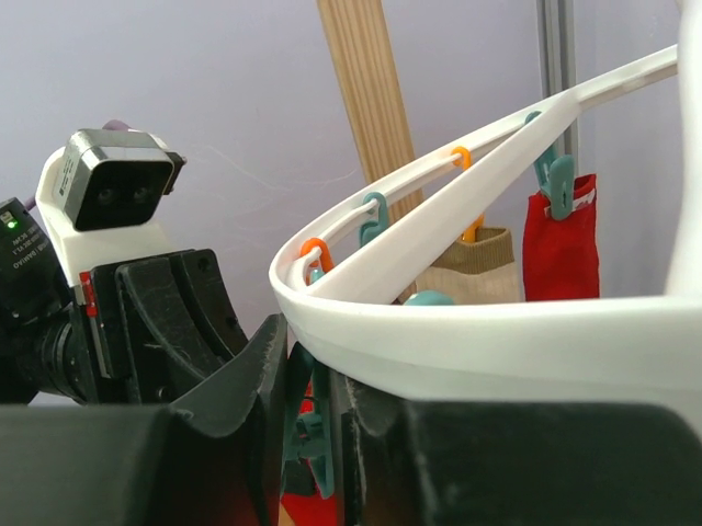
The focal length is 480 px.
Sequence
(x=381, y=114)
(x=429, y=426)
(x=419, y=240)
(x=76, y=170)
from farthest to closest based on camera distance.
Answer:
(x=381, y=114) → (x=76, y=170) → (x=419, y=240) → (x=429, y=426)

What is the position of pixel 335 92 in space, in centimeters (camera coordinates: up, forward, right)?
(21.8, 61.0, -2.2)

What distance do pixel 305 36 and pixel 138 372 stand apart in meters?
0.500

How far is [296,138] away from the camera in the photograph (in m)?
0.629

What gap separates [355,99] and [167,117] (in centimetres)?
30.9

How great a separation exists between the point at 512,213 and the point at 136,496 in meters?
0.748

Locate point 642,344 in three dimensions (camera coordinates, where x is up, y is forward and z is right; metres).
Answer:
(-0.011, 0.065, 0.038)

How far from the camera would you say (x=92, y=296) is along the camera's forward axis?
19.2cm

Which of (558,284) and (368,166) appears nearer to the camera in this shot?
(558,284)

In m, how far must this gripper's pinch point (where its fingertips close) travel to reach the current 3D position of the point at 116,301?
0.097

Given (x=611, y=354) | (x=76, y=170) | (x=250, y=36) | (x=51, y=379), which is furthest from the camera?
(x=250, y=36)

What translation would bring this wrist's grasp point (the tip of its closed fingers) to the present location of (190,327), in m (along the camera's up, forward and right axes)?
(-0.008, 0.052, -0.055)

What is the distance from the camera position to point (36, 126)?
562 millimetres

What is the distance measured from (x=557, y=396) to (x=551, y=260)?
19.4 cm

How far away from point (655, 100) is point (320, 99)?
0.370 meters

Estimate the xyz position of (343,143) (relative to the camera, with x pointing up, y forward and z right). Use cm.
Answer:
(16.1, 64.2, -1.1)

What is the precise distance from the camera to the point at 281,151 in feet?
2.075

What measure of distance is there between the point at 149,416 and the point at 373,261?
0.096 meters

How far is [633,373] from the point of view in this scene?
0.218 ft

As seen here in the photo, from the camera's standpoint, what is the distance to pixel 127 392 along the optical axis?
0.660ft

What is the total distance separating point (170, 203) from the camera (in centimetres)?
63.9

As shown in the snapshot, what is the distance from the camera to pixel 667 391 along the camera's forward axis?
6.6cm

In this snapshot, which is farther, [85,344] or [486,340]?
[85,344]

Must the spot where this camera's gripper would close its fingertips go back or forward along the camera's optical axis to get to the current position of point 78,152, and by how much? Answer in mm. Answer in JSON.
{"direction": "forward", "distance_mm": 36}

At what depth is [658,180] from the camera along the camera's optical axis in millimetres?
548

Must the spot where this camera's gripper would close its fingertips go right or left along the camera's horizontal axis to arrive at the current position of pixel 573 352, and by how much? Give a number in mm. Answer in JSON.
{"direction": "right", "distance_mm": 46}

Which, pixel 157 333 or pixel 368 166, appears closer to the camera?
pixel 157 333
